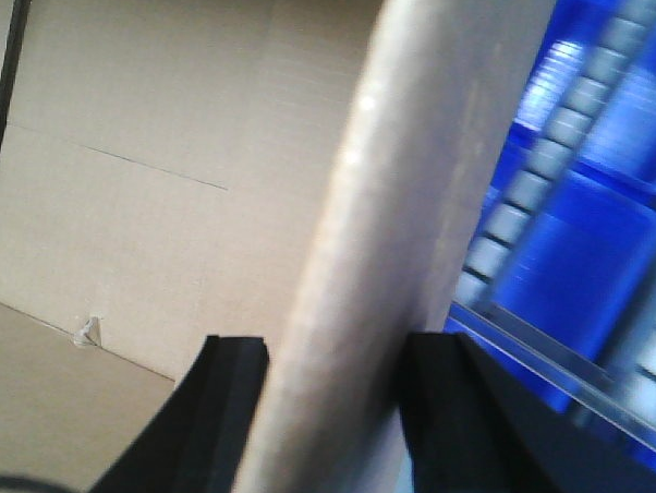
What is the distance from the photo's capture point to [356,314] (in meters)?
0.08

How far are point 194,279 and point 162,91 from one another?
128mm

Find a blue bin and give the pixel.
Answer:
(591, 263)

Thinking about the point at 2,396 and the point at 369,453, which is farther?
the point at 2,396

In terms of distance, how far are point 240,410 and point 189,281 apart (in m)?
0.27

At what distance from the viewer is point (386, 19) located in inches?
2.95

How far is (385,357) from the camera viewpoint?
3.97 inches

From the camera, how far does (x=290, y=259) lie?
33.1cm

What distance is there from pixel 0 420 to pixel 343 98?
25.4cm

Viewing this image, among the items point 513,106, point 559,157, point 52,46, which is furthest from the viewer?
point 559,157

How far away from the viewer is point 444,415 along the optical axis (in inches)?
3.46

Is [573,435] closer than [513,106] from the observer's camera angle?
Yes

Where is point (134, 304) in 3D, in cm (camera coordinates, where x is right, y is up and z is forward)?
(-13.1, -3.9, 36.8)

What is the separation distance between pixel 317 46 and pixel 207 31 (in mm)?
79

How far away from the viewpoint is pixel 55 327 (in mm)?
389

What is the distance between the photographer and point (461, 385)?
96 millimetres

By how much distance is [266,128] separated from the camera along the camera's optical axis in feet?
1.10

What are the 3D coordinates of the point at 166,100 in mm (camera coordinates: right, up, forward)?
(-108, 98, 358)
